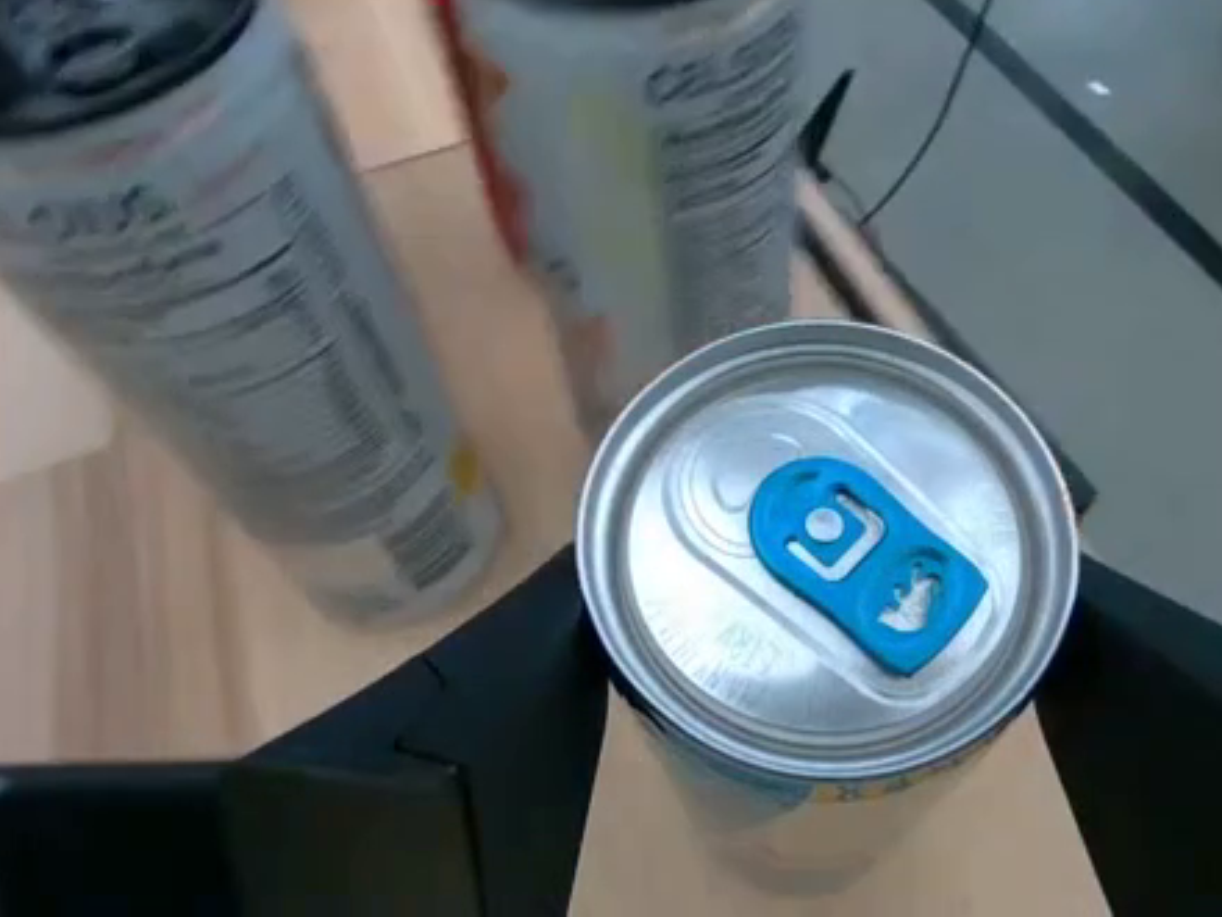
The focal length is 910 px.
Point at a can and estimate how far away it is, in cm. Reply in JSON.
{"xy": [98, 120], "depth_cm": 11.4}
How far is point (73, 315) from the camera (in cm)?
13.3
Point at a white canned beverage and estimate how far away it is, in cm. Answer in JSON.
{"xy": [629, 12], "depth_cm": 12.8}
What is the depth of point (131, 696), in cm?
27.4
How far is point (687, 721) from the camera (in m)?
0.082
